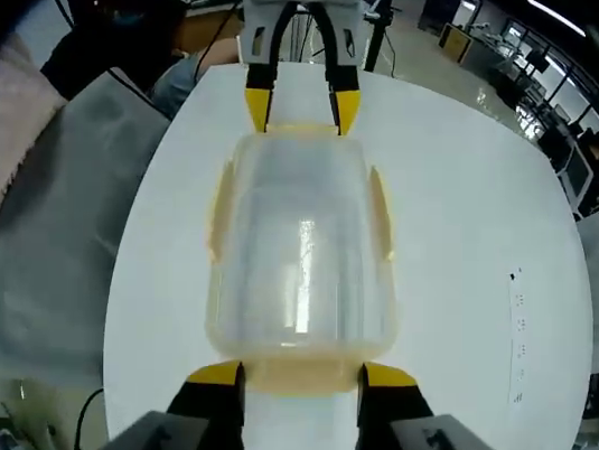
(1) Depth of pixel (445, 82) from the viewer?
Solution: 2168mm.
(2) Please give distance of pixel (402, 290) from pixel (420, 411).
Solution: 207mm.
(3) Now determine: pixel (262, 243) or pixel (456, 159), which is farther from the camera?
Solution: Pixel (456, 159).
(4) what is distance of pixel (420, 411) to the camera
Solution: 54mm.
